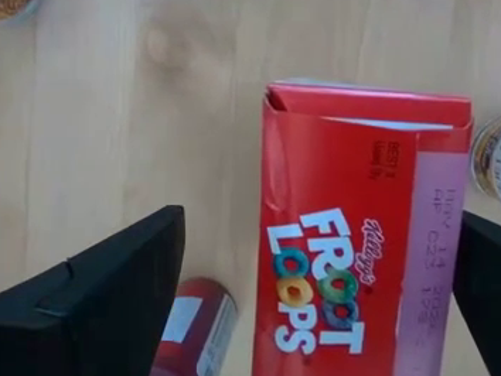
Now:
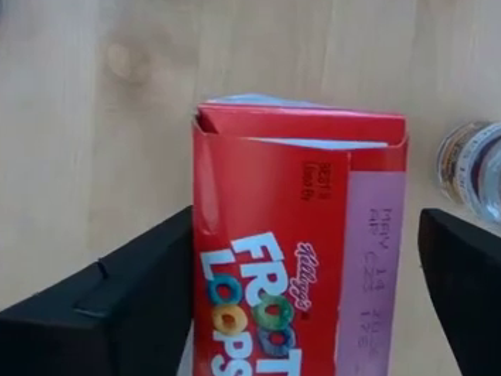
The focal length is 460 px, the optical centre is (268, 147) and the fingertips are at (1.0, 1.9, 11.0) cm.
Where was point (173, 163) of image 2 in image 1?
[207, 148]
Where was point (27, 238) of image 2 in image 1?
[62, 216]
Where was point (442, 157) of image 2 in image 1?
[476, 149]
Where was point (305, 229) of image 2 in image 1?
[372, 206]
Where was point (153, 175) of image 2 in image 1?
[187, 160]
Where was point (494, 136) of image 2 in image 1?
out of view
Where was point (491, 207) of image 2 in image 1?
out of view
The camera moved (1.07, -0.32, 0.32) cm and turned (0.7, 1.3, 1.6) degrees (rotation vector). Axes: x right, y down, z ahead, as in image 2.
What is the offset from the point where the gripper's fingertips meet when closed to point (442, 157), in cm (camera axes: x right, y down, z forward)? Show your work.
Match in image 1: (476, 149)
Lens distortion: small
Without the rotation = (476, 149) rotated by (-0.7, -1.3, -1.6) degrees = (464, 149)
Disparity in x = 464 - 442 = 22 px
Pixels from centre = 464 - 268 = 196 px
Depth = (focal length * move right - pixels from centre * move ahead) / disparity = (460 * 1.07 - 196 * 0.32) / 22 = (492.2 - 62.72) / 22 = 429.48 / 22 = 19.5 cm
Right of the camera = (x - centre x) * depth / focal length = (442 - 268) * 19.5 / 460 = 7.4 cm
Down from the camera = (y - centre y) * depth / focal length = (157 - 147) * 19.5 / 460 = 0.4 cm
From the fingertips = (right, down, depth) - fingertips = (7.4, 0.4, 19.5) - (1.0, 1.9, 11.0) = (6.4, -1.5, 8.5) cm
Would the fingertips close on that exact spot? no
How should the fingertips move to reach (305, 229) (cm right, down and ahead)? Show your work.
Match in image 1: (372, 206)
Lens distortion: small
Without the rotation = (372, 206) rotated by (-0.7, -1.3, -1.6) degrees = (363, 209)
Disparity in x = 363 - 305 = 58 px
Pixels from centre = 363 - 268 = 95 px
Depth = (focal length * move right - pixels from centre * move ahead) / disparity = (460 * 1.07 - 95 * 0.32) / 58 = (492.2 - 30.4) / 58 = 461.8 / 58 = 8.0 cm
Right of the camera = (x - centre x) * depth / focal length = (305 - 268) * 8.0 / 460 = 0.6 cm
Down from the camera = (y - centre y) * depth / focal length = (229 - 147) * 8.0 / 460 = 1.4 cm
From the fingertips = (right, down, depth) - fingertips = (0.6, 1.4, 8.0) - (1.0, 1.9, 11.0) = (-0.4, -0.5, -3.0) cm
Would the fingertips close on that exact spot? maybe
